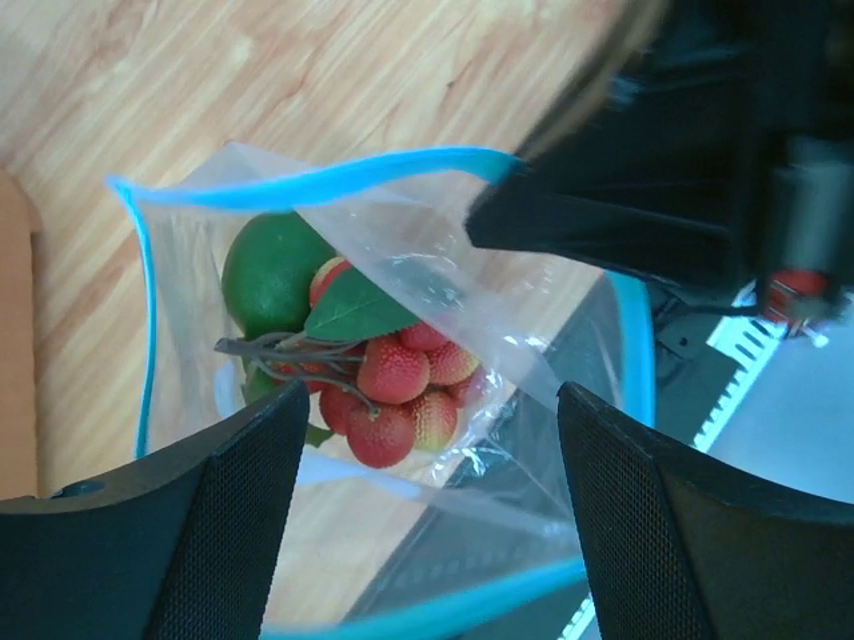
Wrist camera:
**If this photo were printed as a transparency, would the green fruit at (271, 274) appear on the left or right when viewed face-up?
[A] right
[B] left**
[B]

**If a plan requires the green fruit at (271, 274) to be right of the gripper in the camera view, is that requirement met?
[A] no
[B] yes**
[A]

